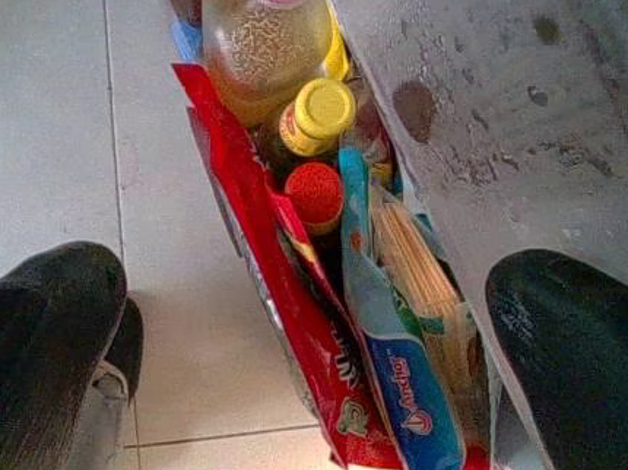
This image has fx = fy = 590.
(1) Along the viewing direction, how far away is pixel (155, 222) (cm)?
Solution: 61.7
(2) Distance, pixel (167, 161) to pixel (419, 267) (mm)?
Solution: 341
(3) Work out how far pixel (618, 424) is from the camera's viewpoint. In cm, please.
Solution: 7.4
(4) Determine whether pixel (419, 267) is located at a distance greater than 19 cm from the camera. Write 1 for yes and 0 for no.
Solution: 1
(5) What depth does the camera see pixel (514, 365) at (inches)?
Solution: 3.9
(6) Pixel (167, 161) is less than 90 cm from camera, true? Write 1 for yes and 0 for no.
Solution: 1
